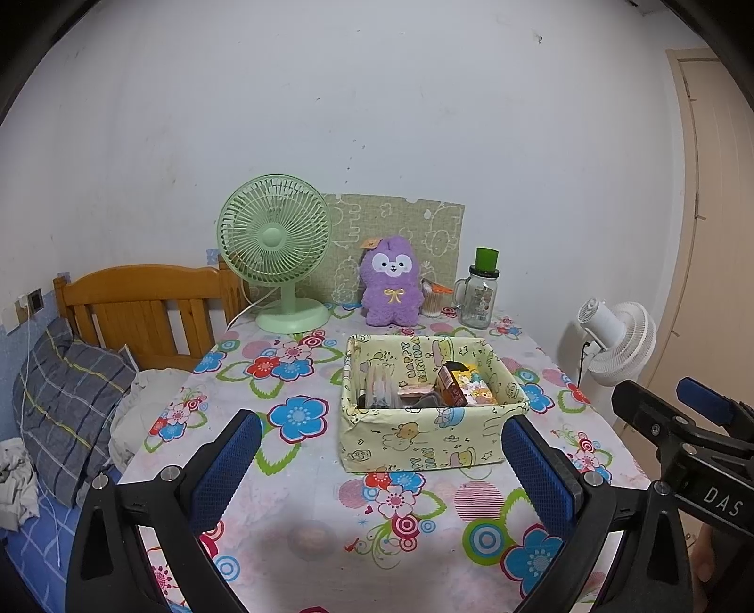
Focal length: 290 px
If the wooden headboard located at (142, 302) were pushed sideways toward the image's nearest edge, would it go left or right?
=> left
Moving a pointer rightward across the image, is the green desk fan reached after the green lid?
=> no
